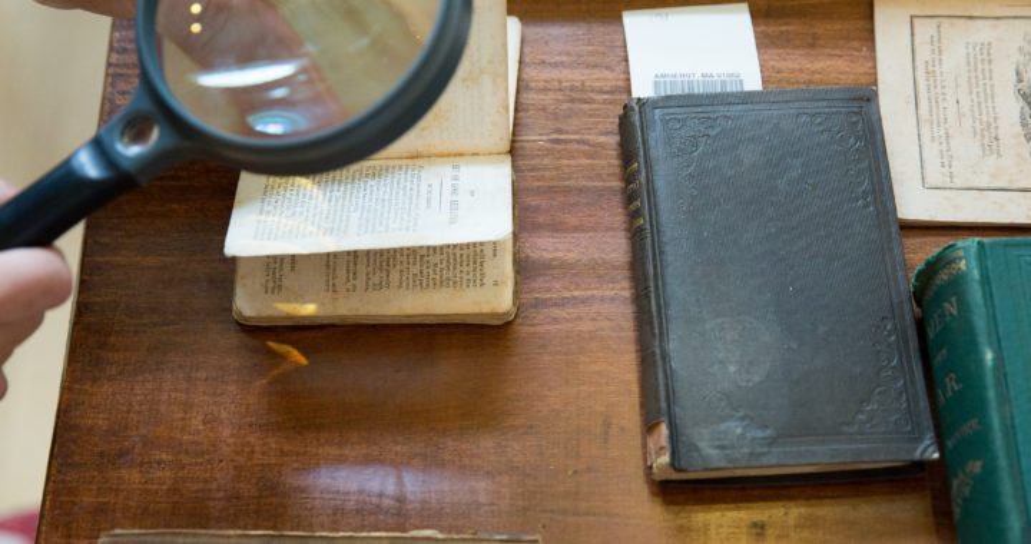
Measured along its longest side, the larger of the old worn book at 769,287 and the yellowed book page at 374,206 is the old worn book.
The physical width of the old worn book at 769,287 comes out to 12.5 cm.
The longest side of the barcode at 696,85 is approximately 4.6 cm.
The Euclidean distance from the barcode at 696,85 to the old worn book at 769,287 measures 12.7 cm.
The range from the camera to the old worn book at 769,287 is 65.1 cm.
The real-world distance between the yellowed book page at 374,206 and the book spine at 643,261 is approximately 13.3 cm.
